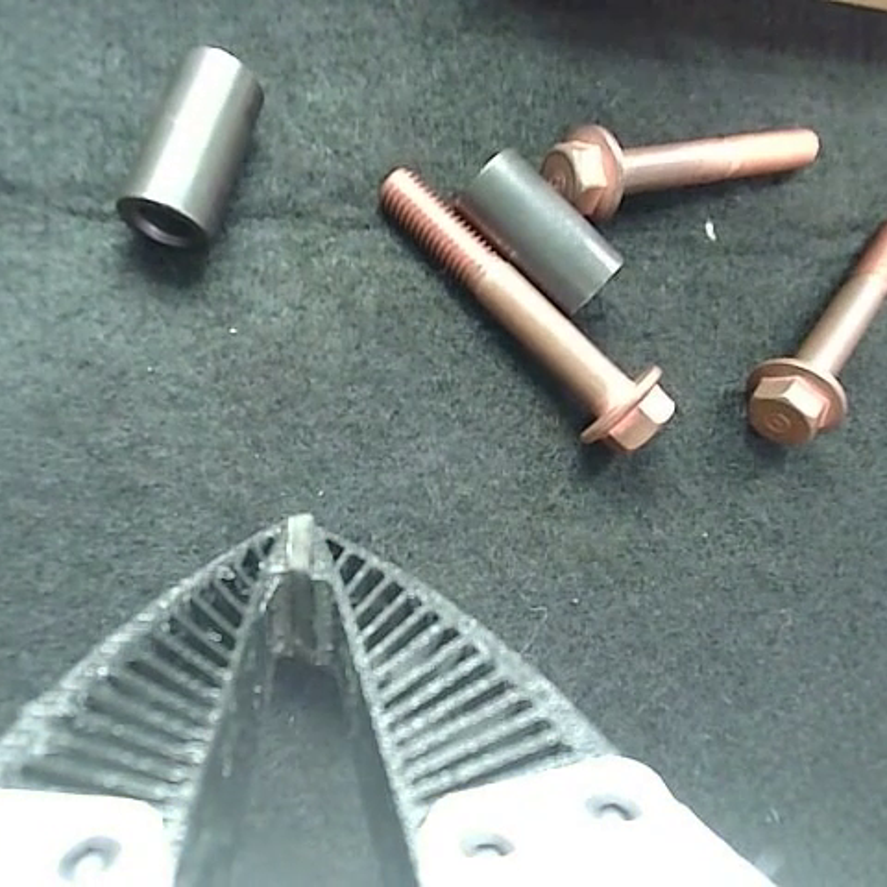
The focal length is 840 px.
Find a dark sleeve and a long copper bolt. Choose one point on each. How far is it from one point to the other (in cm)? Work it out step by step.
Dark sleeve: at (189, 145), depth ~ 14.9 cm
Long copper bolt: at (523, 311), depth ~ 16.4 cm
Difference in the image plane ~ 6.7 cm
Depth difference = 16.4 - 14.9 = 1.5 cm
Distance = sqrt(difference in the image plane**2 + depth difference**2) = sqrt(6.7**2 + 1.5**2) = 6.9 cm
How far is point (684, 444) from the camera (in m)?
0.18
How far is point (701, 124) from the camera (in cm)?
20.3
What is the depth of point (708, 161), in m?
0.18
